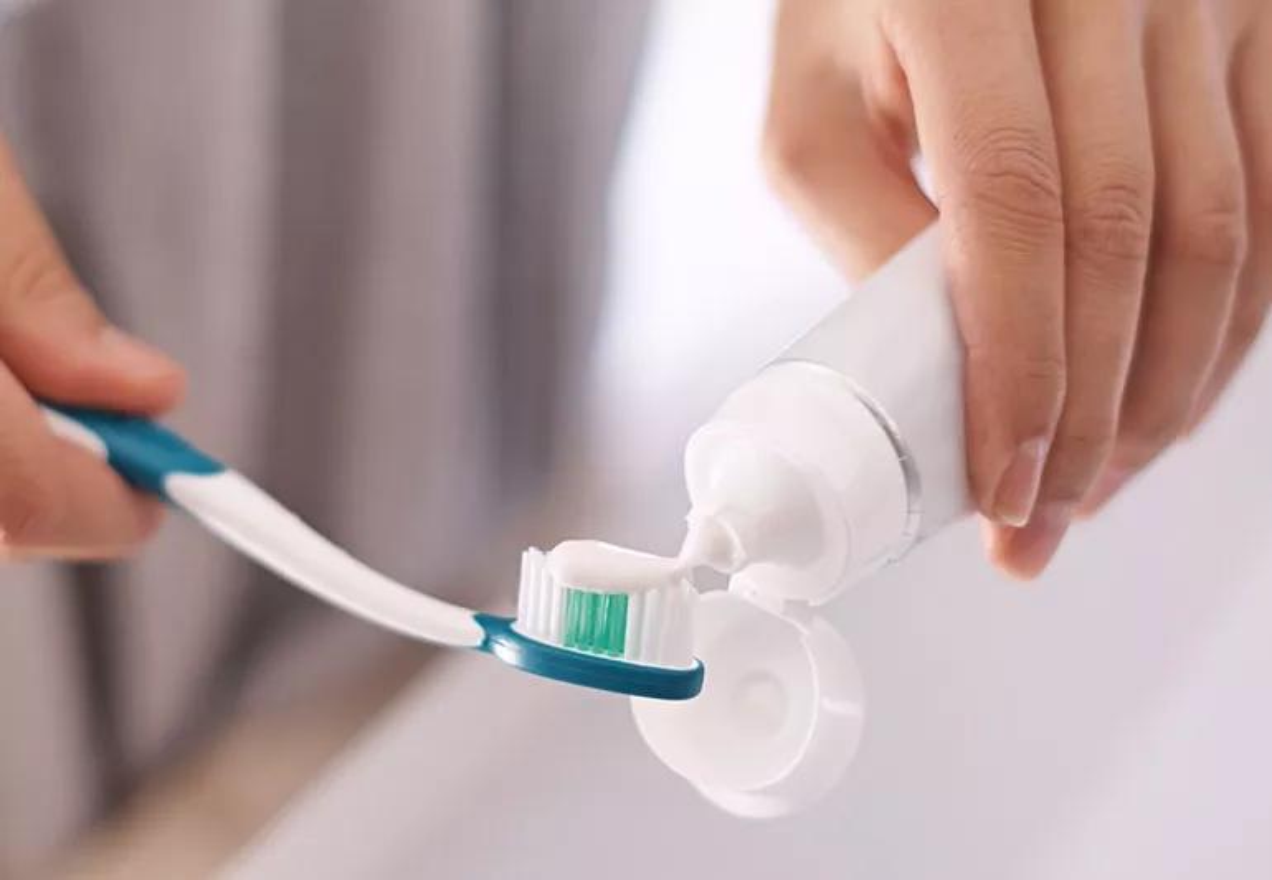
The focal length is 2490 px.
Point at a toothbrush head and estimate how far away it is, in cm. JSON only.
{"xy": [602, 621], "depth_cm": 34.3}
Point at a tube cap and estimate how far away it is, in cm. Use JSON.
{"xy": [760, 710], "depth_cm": 37.0}
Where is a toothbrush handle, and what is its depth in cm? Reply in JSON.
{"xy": [258, 525], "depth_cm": 39.7}
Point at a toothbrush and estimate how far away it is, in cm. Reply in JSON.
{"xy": [398, 601], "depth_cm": 37.9}
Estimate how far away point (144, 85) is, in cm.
48.7
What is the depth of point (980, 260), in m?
0.360
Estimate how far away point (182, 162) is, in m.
0.503
